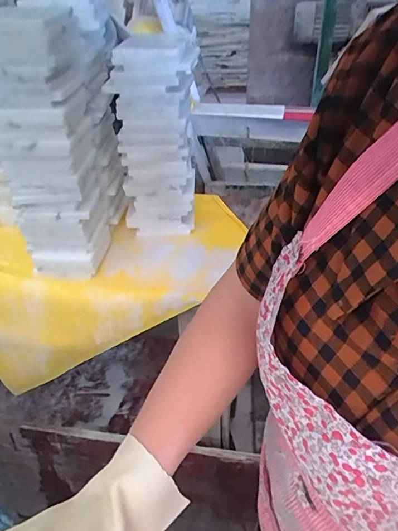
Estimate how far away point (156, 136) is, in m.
0.675
